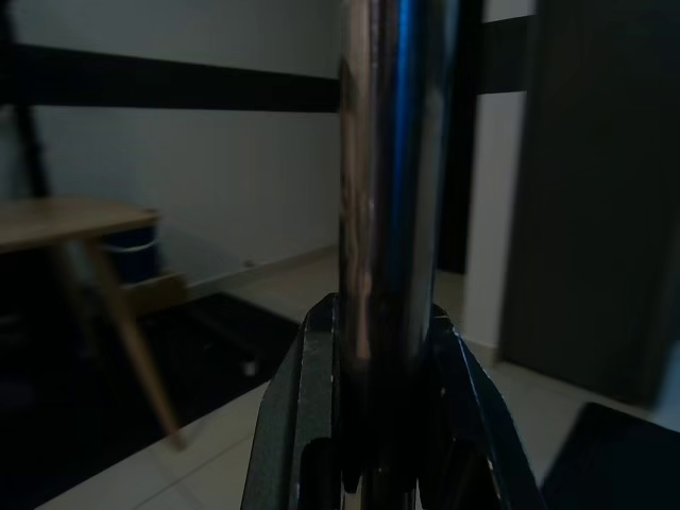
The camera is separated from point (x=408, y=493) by 3.0 in.
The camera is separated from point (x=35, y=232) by 34.9 in.
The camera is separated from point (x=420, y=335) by 2.7 in.
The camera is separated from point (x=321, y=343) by 3.0 in.
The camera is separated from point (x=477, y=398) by 2.6 in.
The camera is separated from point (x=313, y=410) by 2.5 in.
